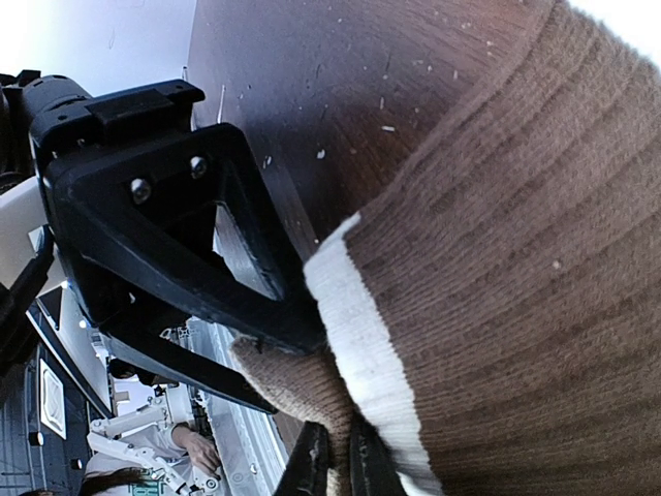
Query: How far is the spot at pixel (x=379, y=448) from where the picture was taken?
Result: Maybe 7.3 centimetres.
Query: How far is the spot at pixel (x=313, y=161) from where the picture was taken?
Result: Maybe 11.1 centimetres.
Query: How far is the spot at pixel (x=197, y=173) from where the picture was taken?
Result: Maybe 10.4 centimetres.
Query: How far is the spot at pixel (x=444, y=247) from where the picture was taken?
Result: Maybe 6.3 centimetres.
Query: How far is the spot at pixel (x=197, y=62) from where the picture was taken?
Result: Maybe 37.0 centimetres.
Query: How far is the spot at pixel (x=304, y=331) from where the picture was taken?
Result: Maybe 8.9 centimetres.
